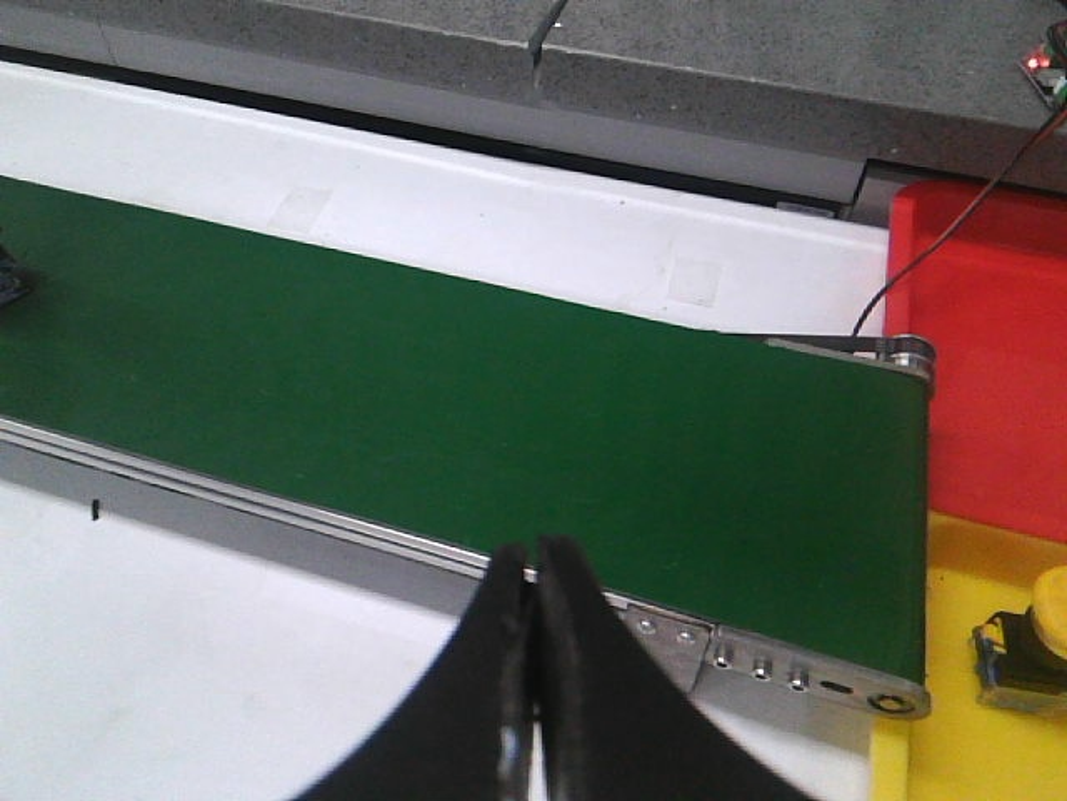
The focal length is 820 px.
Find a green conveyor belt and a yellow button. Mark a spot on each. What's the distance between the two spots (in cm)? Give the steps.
Green conveyor belt: at (739, 483), depth ≈ 35.2 cm
Yellow button: at (1051, 588), depth ≈ 31.5 cm
Gap in the image plane ≈ 11.4 cm
Depth gap = 35.2 − 31.5 = 3.7 cm
Straight-line distance = √(gap in the image plane² + depth gap²) = √(11.4² + 3.7²) = 12.0 cm
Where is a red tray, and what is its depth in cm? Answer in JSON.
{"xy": [987, 299], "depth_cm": 51.4}
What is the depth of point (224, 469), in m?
0.36
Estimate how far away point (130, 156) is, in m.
0.62
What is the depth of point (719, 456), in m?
0.36
